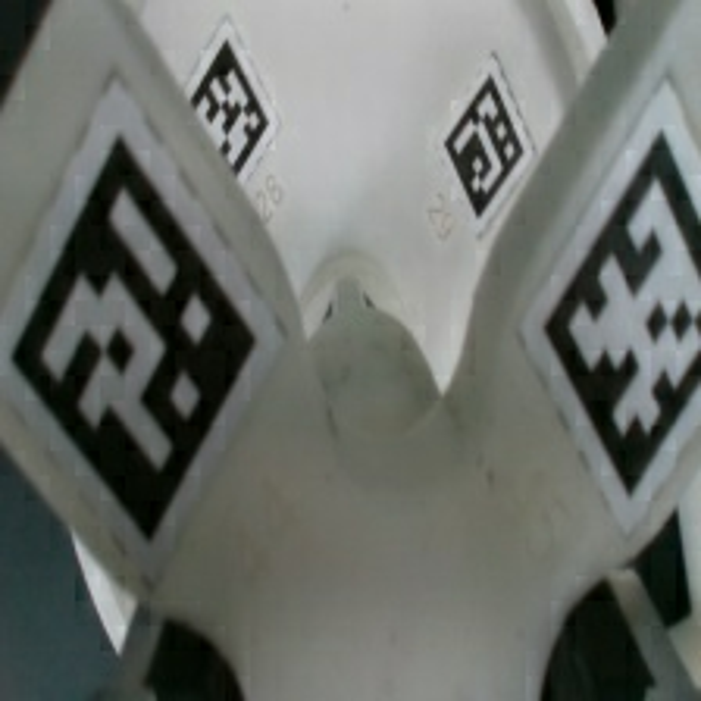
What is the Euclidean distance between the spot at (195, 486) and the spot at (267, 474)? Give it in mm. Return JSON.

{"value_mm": 9}

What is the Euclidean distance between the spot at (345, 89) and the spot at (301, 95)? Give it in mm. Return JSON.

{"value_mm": 15}

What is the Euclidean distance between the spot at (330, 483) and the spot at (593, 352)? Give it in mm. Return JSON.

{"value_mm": 35}

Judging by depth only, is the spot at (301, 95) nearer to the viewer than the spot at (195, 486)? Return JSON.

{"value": false}

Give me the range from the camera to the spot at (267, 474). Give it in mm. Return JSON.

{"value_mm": 63}

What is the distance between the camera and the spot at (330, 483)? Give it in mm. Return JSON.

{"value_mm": 64}

